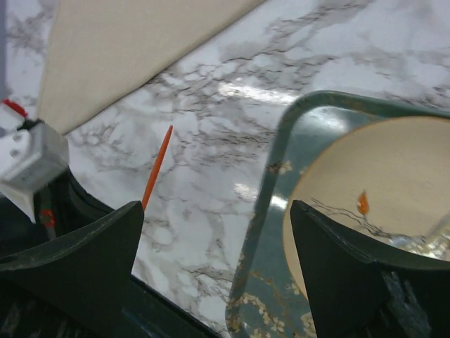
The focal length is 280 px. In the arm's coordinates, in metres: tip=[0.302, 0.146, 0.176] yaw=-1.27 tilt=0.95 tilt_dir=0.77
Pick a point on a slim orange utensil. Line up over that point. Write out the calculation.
Slim orange utensil: at (152, 179)
Spot straight below the gripper: (293, 184)
Offset right in the image ≈ -0.217 m
Offset up in the image ≈ -0.007 m
Image right, in the arm's axes = (cos(yaw), sin(yaw)) = (cos(-1.27), sin(-1.27)) = (0.296, -0.955)
Image up, in the arm's axes = (-sin(yaw), cos(yaw)) = (0.955, 0.296)
Move = offset right · image right + offset up · image up = -0.217 · (0.296, -0.955) + (-0.007) · (0.955, 0.296) = (-0.071, 0.205) m
Target = tip + move = (0.302, 0.146) + (-0.071, 0.205) = (0.231, 0.351) m
Distance to move = √((-0.071)² + 0.205²) = 0.217 m
Lined up already (within 0.02 m)? 0.217 ≥ 0.02, so no
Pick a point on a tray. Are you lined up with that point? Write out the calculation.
Tray: at (268, 306)
Spot straight below the gripper: (293, 184)
Offset right in the image ≈ -0.041 m
Offset up in the image ≈ -0.146 m
Image right, in the arm's axes = (cos(yaw), sin(yaw)) = (cos(-1.27), sin(-1.27)) = (0.296, -0.955)
Image up, in the arm's axes = (-sin(yaw), cos(yaw)) = (0.955, 0.296)
Move = offset right · image right + offset up · image up = -0.041 · (0.296, -0.955) + (-0.146) · (0.955, 0.296) = (-0.152, -0.004) m
Target = tip + move = (0.302, 0.146) + (-0.152, -0.004) = (0.150, 0.142) m
Distance to move = √((-0.152)² + (-0.004)²) = 0.152 m
Lined up (within 0.02 m)? 0.152 ≥ 0.02, so no
